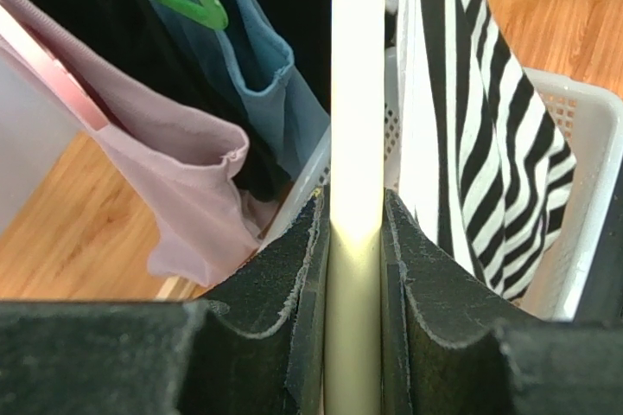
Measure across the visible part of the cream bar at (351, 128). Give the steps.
Real size ≈ 1.2 cm
Edges: (331, 128), (384, 130)
Size in the image = √((384 − 331)² + (130 − 128)²) = 53 px
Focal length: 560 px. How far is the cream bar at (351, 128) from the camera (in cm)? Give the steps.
Distance from the camera = focal length × real size ÷ size in the image = 560 × 1.2 ÷ 53 = 12.7 cm
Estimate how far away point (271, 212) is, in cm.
50.3
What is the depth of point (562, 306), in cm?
42.2
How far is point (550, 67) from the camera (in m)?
0.666
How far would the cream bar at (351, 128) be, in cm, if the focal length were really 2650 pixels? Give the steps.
Distance from the camera = focal length × real size ÷ size in the image = 2650 × 1.2 ÷ 53 = 60.0 cm
